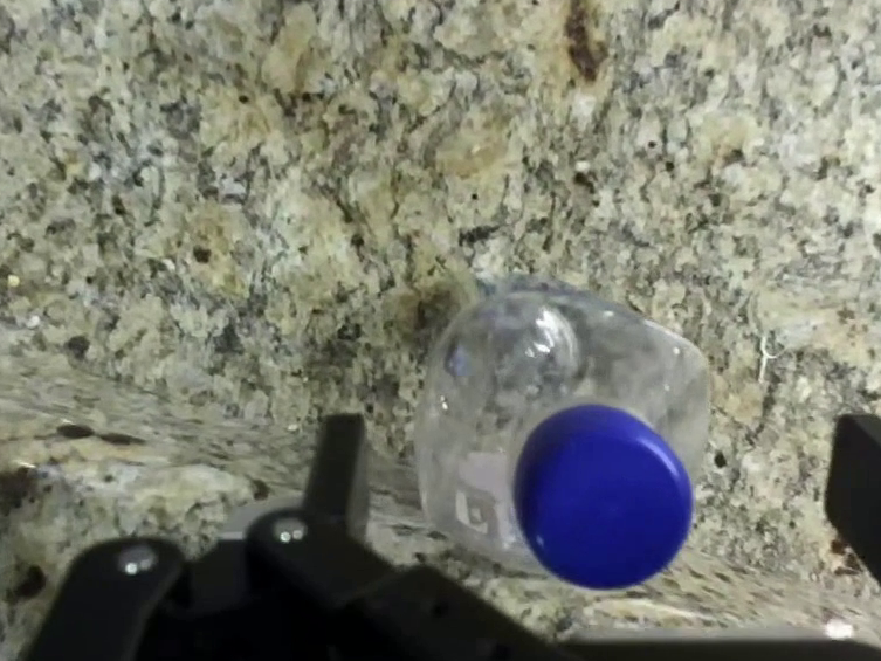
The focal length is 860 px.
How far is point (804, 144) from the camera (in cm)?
31.2
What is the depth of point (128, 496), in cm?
20.9
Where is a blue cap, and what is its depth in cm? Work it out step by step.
Position in the image: (603, 487)
Edges: (559, 411), (643, 579)
Size in pixels = sqrt((643 - 559)^2 + (579 - 411)^2) = 188 px
Actual size ≈ 3.3 cm
Depth = focal length * actual size / size in pixels = 860 * 3.3 / 188 = 15.1 cm
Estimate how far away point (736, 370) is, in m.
0.322
